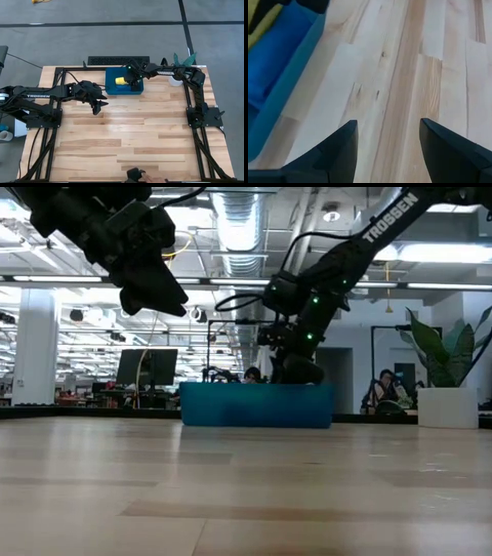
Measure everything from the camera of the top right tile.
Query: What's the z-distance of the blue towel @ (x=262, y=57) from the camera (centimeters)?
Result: 25 centimeters
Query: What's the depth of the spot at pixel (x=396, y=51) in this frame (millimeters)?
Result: 357 millimeters
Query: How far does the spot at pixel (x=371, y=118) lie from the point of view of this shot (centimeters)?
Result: 28 centimeters
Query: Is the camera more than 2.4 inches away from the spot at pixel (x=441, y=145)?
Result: yep
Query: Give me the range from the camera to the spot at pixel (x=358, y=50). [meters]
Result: 0.34 meters
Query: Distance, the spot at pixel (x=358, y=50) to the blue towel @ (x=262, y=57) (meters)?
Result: 0.15 meters
